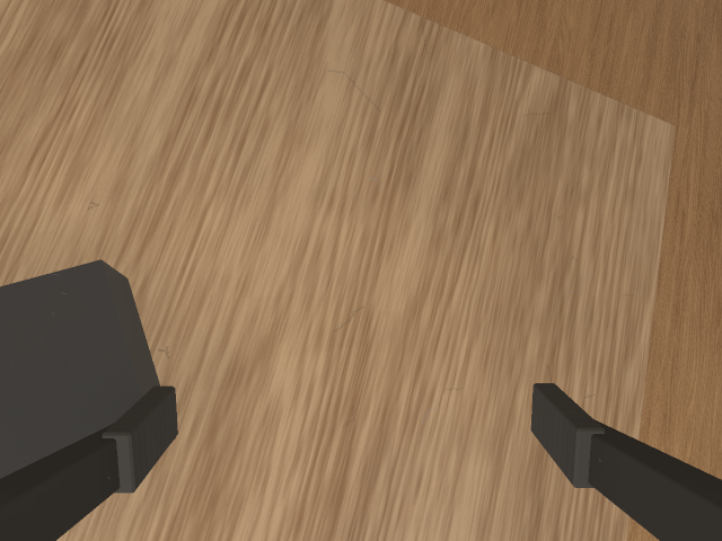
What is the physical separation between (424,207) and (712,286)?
1428 mm

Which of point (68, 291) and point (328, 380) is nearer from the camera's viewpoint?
point (68, 291)

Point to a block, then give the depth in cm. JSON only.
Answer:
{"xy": [68, 360], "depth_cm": 12.6}

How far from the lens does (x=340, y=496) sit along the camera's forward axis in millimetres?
167

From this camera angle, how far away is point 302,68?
19.3cm

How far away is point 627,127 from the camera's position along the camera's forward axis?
0.227 meters

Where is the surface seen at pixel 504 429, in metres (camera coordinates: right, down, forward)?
(0.056, 0.062, 0.186)

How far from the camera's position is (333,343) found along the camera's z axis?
0.578 feet

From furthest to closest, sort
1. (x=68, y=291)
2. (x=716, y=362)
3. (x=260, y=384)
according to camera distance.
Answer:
1. (x=716, y=362)
2. (x=260, y=384)
3. (x=68, y=291)

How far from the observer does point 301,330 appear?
17.4 cm

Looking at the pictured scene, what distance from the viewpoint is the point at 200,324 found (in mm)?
166

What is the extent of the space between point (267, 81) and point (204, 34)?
3.0cm

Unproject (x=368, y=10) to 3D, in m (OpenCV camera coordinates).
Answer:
(0.003, -0.111, 0.205)

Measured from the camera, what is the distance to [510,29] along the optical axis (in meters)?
1.284

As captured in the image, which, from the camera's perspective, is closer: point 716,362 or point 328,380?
point 328,380

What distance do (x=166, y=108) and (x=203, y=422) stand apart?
0.372ft

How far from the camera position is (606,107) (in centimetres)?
22.7

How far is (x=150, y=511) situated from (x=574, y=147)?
0.221 m
